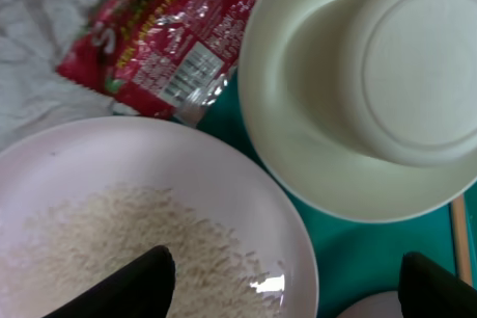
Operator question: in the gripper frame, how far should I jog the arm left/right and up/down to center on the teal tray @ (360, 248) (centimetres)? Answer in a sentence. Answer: Aligning the claw with the teal tray @ (360, 248) in the end effector's frame takes 4.4 cm right and 7.1 cm down.
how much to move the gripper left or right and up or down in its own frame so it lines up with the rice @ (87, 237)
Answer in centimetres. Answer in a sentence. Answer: To line the gripper up with the rice @ (87, 237) in its own frame, it should move 10.5 cm left and 4.9 cm down.
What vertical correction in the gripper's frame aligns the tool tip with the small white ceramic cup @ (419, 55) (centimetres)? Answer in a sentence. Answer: For the arm to point straight at the small white ceramic cup @ (419, 55), its up/down shift in the gripper's frame is 5.3 cm up.
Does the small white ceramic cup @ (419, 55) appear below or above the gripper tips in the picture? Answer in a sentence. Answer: In the picture, the small white ceramic cup @ (419, 55) is above the gripper tips.
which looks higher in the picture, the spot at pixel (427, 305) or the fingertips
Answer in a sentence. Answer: The fingertips are higher in the picture.
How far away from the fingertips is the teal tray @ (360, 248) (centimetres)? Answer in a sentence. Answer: The teal tray is located 11.8 cm from the end effector's fingertips.
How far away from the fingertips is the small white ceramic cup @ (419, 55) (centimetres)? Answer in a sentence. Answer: The small white ceramic cup @ (419, 55) is located 7.0 cm from the end effector's fingertips.
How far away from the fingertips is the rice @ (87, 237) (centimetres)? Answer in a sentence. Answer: The rice @ (87, 237) is located 13.3 cm from the end effector's fingertips.
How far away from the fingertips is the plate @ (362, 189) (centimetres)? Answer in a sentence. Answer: The plate @ (362, 189) is located 6.8 cm from the end effector's fingertips.
